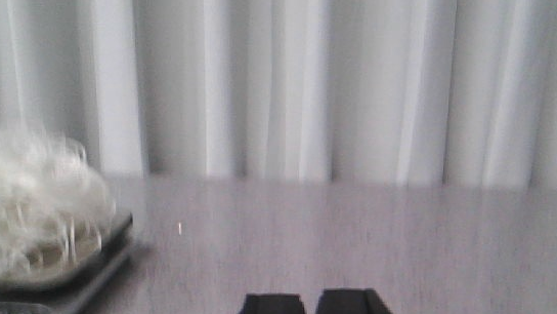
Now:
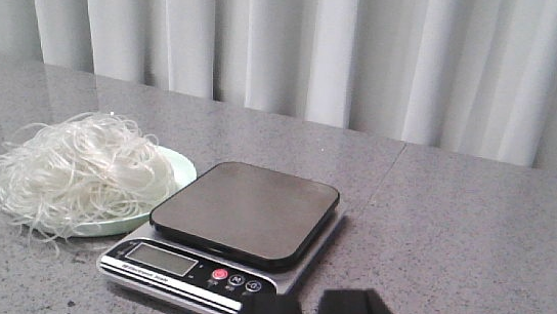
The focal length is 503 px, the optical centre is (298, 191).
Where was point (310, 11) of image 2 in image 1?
[88, 63]
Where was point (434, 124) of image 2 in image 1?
[237, 159]
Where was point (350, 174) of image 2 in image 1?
[153, 211]
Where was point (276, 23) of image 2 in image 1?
[52, 78]
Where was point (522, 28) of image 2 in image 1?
[293, 57]
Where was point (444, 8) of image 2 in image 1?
[221, 45]
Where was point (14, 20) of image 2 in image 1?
out of view
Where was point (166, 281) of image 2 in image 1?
out of view
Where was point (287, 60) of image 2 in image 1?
[71, 117]
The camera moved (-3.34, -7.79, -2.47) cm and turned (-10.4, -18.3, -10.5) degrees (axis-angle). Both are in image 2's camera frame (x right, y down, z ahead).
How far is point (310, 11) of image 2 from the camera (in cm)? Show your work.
Match in image 1: (88, 63)
Lens distortion: small
With the camera's turn undone = (88, 63) rotated by (10.4, 18.3, 10.5) degrees = (286, -49)
Shift in y = -49 - 11 = -60 px
Pixels from centre = -49 - 191 = -240 px
Depth = (focal length * move down - pixels from centre * move ahead) / shift = (503 * (-7.79) - (-240) * (-2.47)) / (-60) = (-3918.37 - 592.8) / (-60) = -4511.17 / (-60) = 75.2 cm
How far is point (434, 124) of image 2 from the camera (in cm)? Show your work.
Match in image 1: (237, 159)
Lens distortion: small
With the camera's turn undone = (237, 159) rotated by (10.4, 18.3, 10.5) degrees = (415, 68)
Shift in y = 68 - 124 = -56 px
Pixels from centre = 68 - 191 = -123 px
Depth = (focal length * move down - pixels from centre * move ahead) / shift = (503 * (-7.79) - (-123) * (-2.47)) / (-56) = (-3918.37 - 303.81) / (-56) = -4222.18 / (-56) = 75.4 cm
